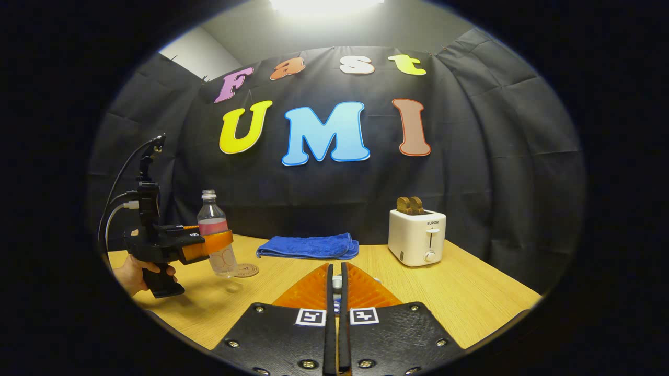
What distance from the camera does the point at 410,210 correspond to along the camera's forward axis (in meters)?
0.442

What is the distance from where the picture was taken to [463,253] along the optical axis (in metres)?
0.387

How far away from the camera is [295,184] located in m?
0.622

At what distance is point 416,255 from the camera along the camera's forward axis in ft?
1.186

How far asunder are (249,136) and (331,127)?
1.187 ft

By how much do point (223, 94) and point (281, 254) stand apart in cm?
111.1

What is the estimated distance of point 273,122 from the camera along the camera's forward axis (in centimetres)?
63.4

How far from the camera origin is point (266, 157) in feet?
2.063

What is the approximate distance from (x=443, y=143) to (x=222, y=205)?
105.0 cm

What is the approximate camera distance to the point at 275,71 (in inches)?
27.22

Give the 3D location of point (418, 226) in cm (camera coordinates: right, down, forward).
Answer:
(20.3, 9.4, 36.1)

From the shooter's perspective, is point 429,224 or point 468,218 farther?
point 468,218

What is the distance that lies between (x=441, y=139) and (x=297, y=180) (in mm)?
633

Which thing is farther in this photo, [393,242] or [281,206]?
[281,206]

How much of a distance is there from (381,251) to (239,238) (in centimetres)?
61.1

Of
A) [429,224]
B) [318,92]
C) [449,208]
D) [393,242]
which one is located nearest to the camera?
[429,224]

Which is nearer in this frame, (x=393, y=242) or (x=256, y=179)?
(x=393, y=242)

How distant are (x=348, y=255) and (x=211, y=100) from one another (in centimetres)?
129.2

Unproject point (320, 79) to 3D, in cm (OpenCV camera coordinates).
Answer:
(-7.4, -62.7, 63.7)

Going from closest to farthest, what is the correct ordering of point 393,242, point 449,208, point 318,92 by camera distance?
point 393,242, point 449,208, point 318,92

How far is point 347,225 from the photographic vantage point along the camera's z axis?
61.7cm

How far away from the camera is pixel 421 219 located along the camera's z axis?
1.193 feet

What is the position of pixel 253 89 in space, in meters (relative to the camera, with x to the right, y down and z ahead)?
(-0.464, -0.660, 0.683)
